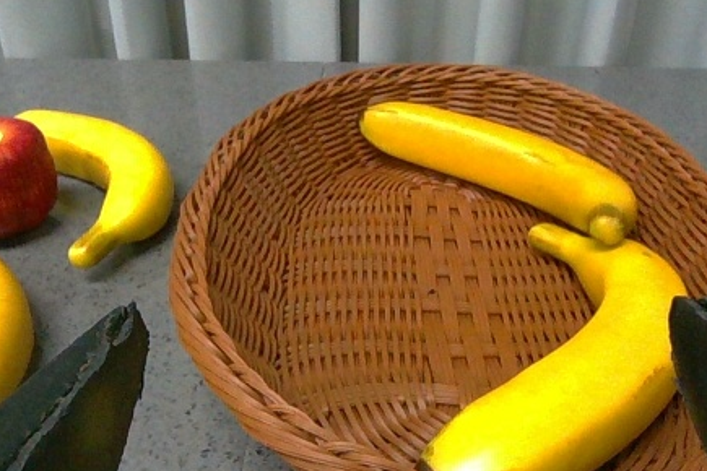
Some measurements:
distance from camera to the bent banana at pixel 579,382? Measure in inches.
About 9.0 inches from the camera.
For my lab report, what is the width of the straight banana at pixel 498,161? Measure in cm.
3.9 centimeters
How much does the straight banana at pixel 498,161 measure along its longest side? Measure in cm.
About 17.5 centimeters.
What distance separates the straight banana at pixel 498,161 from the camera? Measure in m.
The straight banana at pixel 498,161 sits about 0.382 meters away.
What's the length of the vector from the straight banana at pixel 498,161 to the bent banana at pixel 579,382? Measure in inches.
Estimated: 6.8 inches.
